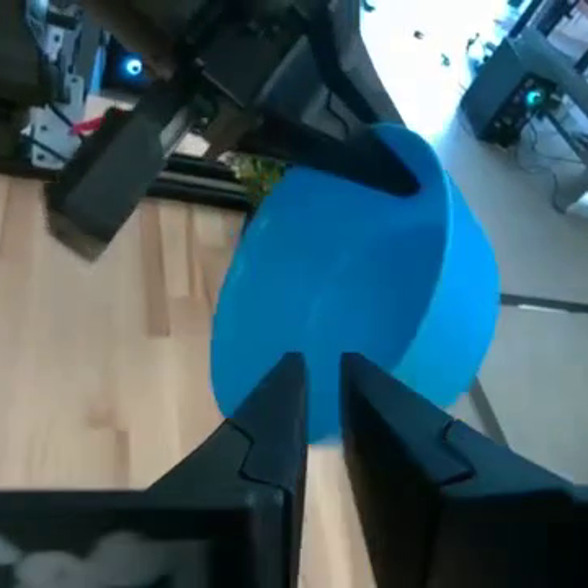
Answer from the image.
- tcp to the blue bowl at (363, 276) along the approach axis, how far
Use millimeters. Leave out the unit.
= 116
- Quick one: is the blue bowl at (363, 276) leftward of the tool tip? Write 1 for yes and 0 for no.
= 0
